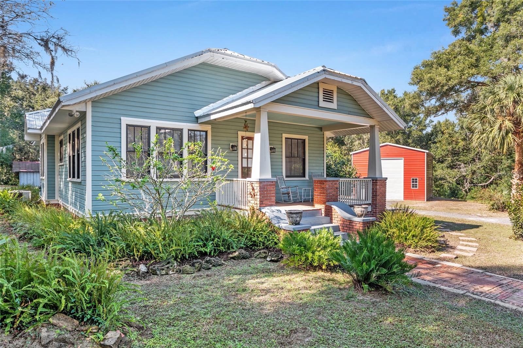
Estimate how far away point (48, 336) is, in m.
3.535
